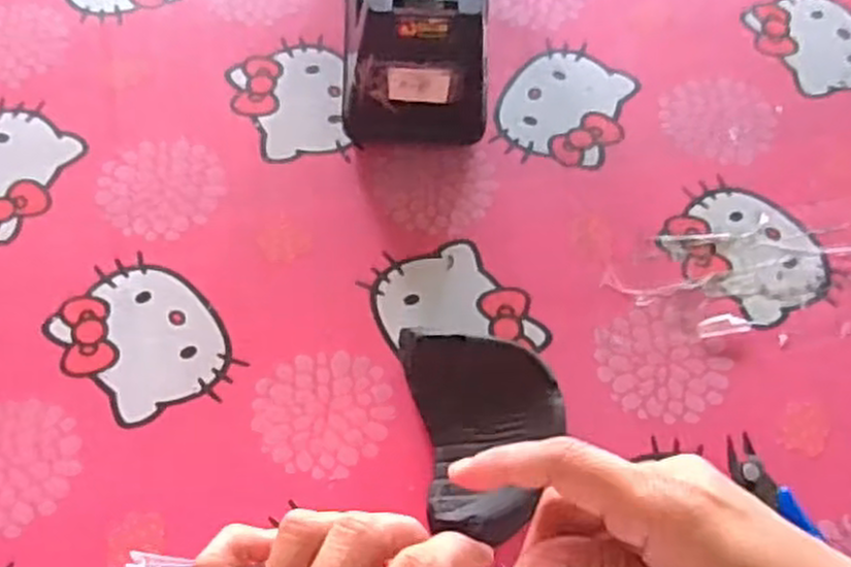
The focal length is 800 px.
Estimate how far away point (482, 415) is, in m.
0.354
